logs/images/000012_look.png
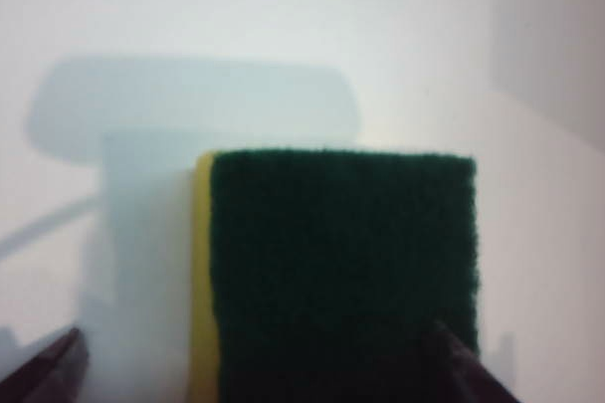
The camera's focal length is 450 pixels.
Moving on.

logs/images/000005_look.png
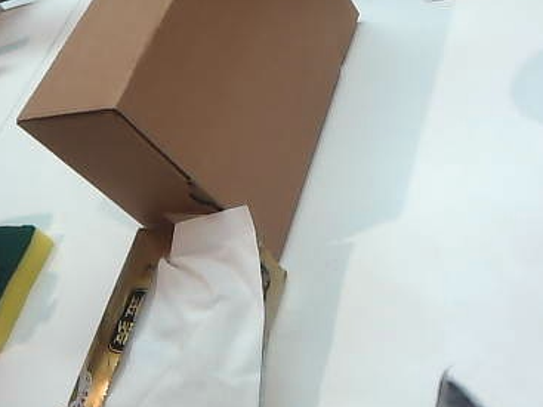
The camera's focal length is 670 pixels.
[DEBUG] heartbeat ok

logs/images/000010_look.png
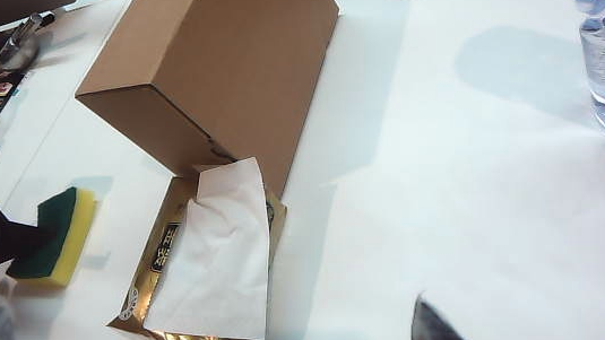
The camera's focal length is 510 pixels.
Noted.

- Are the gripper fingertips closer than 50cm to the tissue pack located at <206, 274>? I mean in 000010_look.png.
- Yes.
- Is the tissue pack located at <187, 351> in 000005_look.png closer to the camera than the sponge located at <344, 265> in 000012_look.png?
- No.
